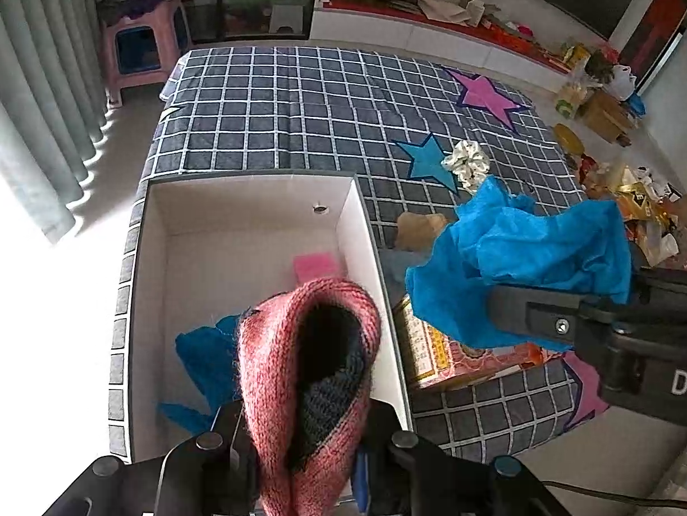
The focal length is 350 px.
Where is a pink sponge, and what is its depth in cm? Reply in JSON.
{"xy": [314, 266], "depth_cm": 36.3}
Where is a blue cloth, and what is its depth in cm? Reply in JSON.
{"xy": [576, 250], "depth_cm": 9.5}
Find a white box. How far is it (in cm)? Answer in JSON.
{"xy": [221, 240], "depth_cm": 37.8}
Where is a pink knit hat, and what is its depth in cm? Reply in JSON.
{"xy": [314, 420], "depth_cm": 7.6}
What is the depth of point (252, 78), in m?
0.52
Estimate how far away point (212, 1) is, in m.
1.18
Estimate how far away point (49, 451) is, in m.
0.70
